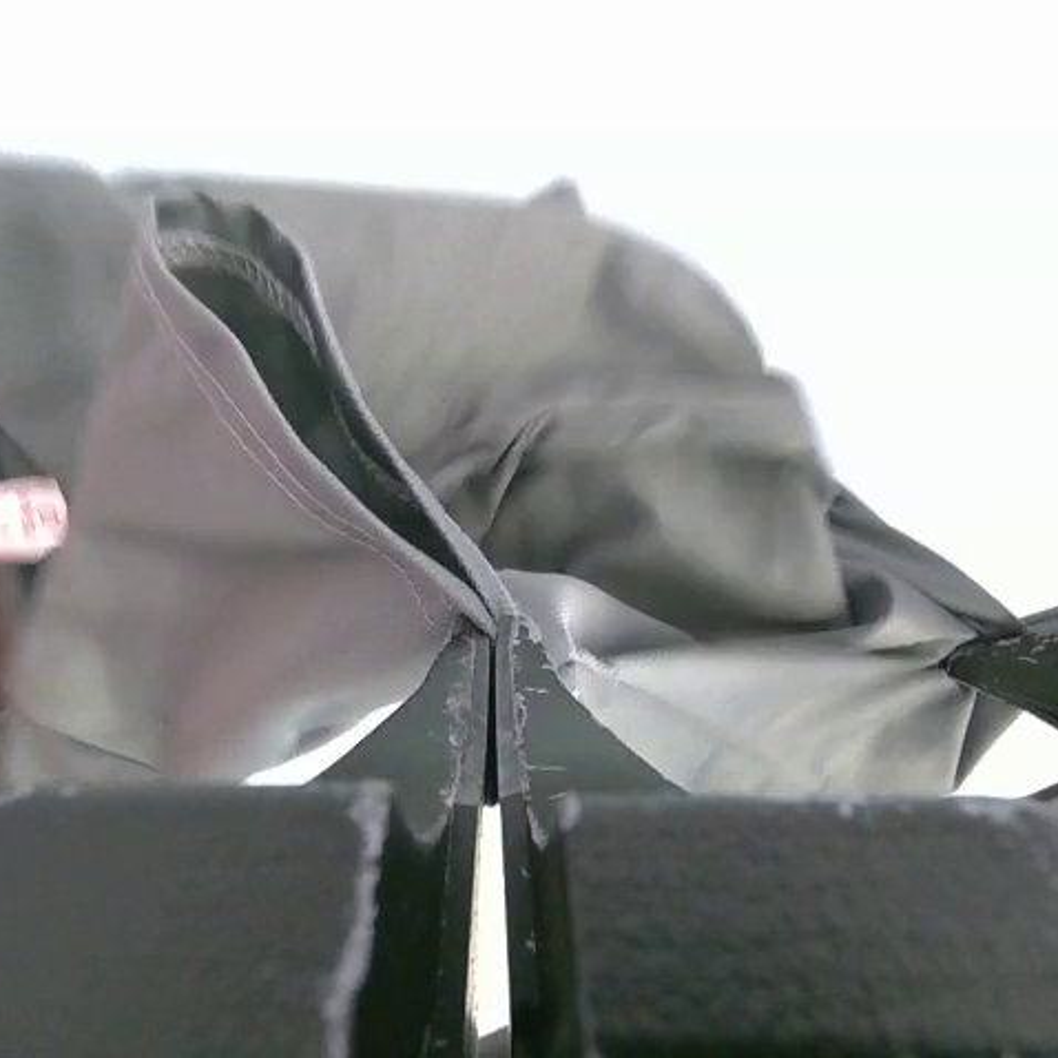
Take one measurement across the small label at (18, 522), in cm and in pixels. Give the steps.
True size ≈ 3.0 cm
Edges: (18, 479), (18, 563)
Size in the image = 563 − 479 = 84 px
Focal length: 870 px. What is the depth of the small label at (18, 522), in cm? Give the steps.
Distance from the camera = focal length × true size / size in the image = 870 × 3.0 / 84 = 31.1 cm
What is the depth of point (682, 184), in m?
0.389
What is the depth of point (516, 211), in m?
0.358
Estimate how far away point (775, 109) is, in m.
0.403
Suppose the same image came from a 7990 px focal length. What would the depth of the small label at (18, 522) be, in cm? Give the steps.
Distance from the camera = focal length × true size / size in the image = 7990 × 3.0 / 84 = 285.4 cm
